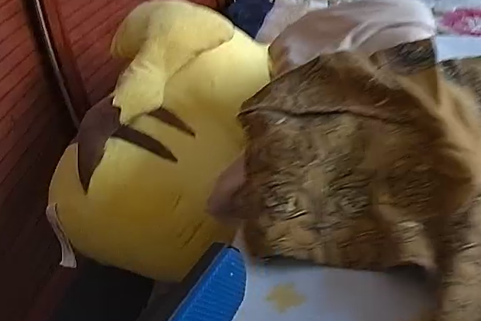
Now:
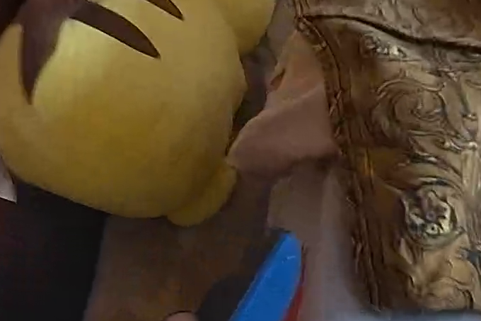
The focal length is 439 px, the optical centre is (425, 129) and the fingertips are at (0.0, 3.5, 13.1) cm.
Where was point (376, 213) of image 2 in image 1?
[253, 203]
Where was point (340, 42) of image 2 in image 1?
[255, 123]
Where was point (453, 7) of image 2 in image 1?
[337, 91]
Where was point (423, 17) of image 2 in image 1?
[313, 100]
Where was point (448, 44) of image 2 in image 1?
[318, 112]
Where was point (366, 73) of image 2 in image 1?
[263, 135]
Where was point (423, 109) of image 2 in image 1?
[284, 147]
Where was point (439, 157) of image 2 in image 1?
[288, 170]
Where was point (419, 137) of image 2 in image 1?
[278, 161]
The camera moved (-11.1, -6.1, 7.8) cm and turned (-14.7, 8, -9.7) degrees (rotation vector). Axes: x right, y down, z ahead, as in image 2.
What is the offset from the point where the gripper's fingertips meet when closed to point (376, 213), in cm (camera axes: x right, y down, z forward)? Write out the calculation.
In image 1: (253, 203)
Lens distortion: too large to triangulate
Depth by eye ≈ 13.6 cm
Right of the camera = (x − centre x) × depth / focal length = (376 − 425) × 13.6 / 439 = -1.5 cm
Down from the camera = (y − centre y) × depth / focal length = (213 − 129) × 13.6 / 439 = 2.6 cm
Offset = (right, down, depth) − fingertips = (-1.5, 2.6, 13.6) − (0.0, 3.5, 13.1) = (-1.5, -0.9, 0.5) cm
Is that point where the fingertips would close? maybe
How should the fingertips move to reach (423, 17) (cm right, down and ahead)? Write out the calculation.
In image 1: (313, 100)
Lens distortion: small
With the camera's turn undone = (313, 100) rotated by (14.7, -8, 9.7) degrees = (253, -48)
Shift in x = 253 − 423 = -170 px
Pixels from centre = 253 − 425 = -172 px
Depth = (focal length × move right − pixels from centre × move ahead) / shift = (439 × (-11.1) − (-172) × 7.8) / (-170) = (-4872.9 − (-1341.6)) / (-170) = -3531.3 / (-170) = 20.8 cm
Right of the camera = (x − centre x) × depth / focal length = (423 − 425) × 20.8 / 439 = -0.1 cm
Down from the camera = (y − centre y) × depth / focal length = (17 − 129) × 20.8 / 439 = -5.3 cm
Offset = (right, down, depth) − fingertips = (-0.1, -5.3, 20.8) − (0.0, 3.5, 13.1) = (-0.1, -8.8, 7.7) cm
Is that point where the fingertips would close? no
